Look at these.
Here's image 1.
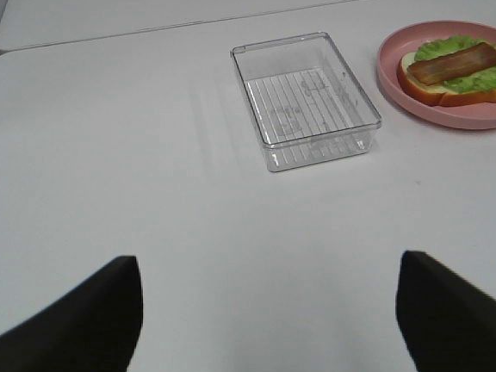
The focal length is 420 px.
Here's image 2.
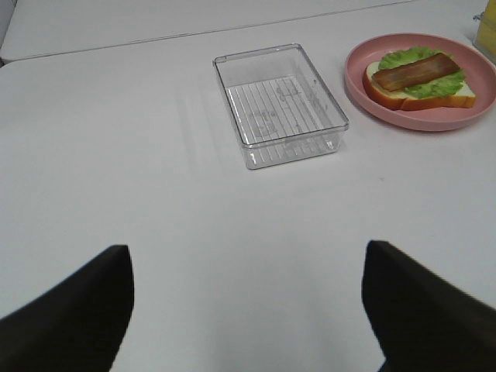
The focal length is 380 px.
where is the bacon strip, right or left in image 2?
right
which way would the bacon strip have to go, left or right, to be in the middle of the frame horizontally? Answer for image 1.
left
